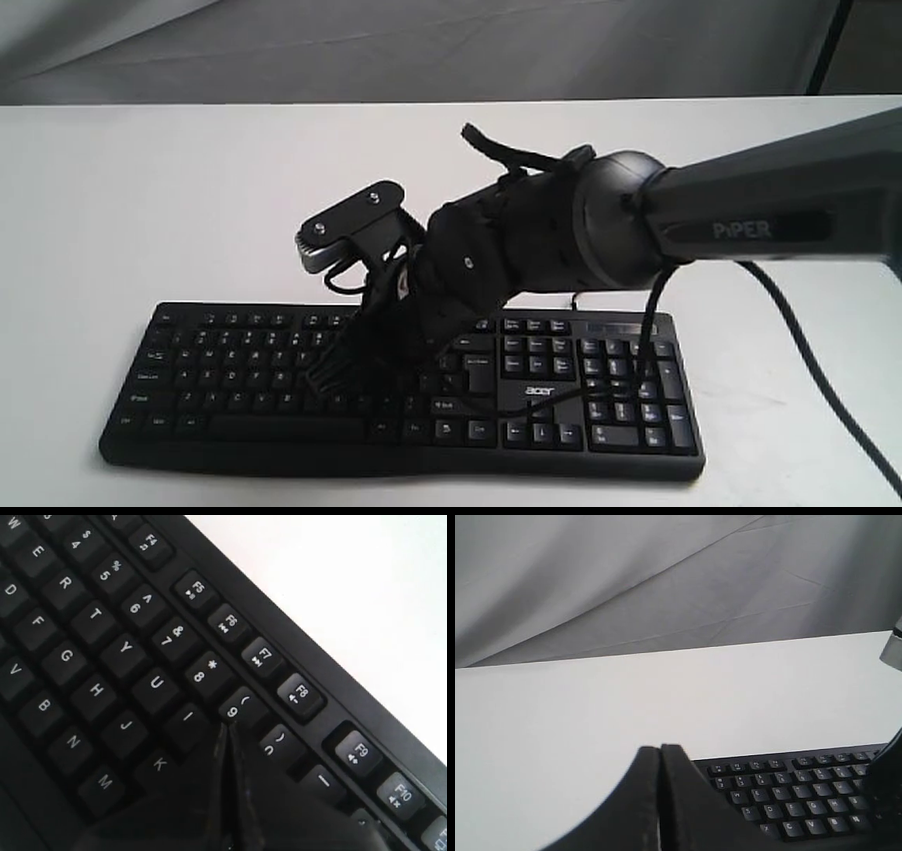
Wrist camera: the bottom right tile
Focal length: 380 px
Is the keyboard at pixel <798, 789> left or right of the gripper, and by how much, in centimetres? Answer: 12.5 centimetres right.
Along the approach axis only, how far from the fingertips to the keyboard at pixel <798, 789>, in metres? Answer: About 0.191 metres along the axis.
